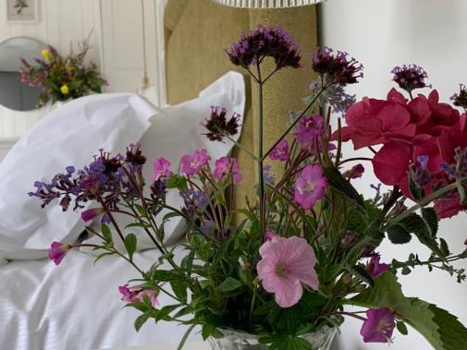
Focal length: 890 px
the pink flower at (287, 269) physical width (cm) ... 6
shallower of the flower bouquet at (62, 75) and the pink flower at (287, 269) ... pink flower
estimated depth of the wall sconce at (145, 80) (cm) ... 356
